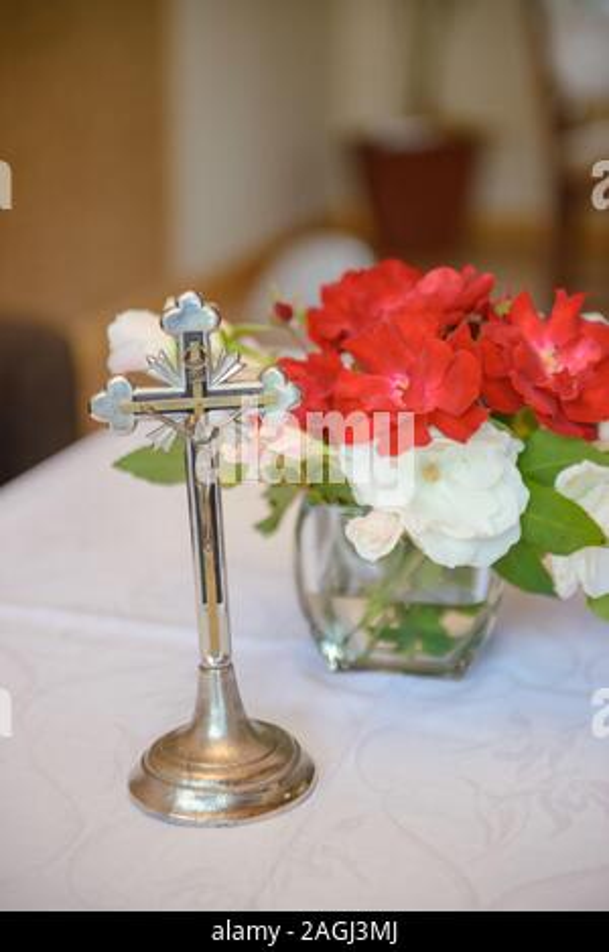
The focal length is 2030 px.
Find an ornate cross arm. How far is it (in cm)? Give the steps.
Location: (193, 380)
Edge pixels: (92, 400), (277, 368)
Span in pixels = sqrt((277 - 92)**2 + (400 - 368)**2) = 188 px
Physical span ~ 8.5 cm
Depth = focal length * physical span / span in pixels = 2030 * 8.5 / 188 = 91.8 cm
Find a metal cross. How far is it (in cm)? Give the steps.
Location: (201, 435)
Edge pixels: (189, 293), (218, 666)
Span in pixels = sqrt((218 - 189)**2 + (666 - 293)**2) = 374 px
Physical span ~ 17.0 cm
Depth = focal length * physical span / span in pixels = 2030 * 17.0 / 374 = 92.3 cm
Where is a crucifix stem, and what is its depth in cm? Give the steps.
Location: (208, 555)
Edge pixels: (199, 443), (216, 666)
Span in pixels = sqrt((216 - 199)**2 + (666 - 443)**2) = 224 px
Physical span ~ 10.5 cm
Depth = focal length * physical span / span in pixels = 2030 * 10.5 / 224 = 95.2 cm
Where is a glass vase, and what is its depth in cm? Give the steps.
Location: (390, 603)
Edge pixels: (297, 563), (484, 642)
Span in pixels = sqrt((484 - 297)**2 + (642 - 563)**2) = 203 px
Physical span ~ 11.1 cm
Depth = focal length * physical span / span in pixels = 2030 * 11.1 / 203 = 111.0 cm
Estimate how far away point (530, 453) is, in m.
1.032
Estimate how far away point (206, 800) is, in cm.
97.0
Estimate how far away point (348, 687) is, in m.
1.112
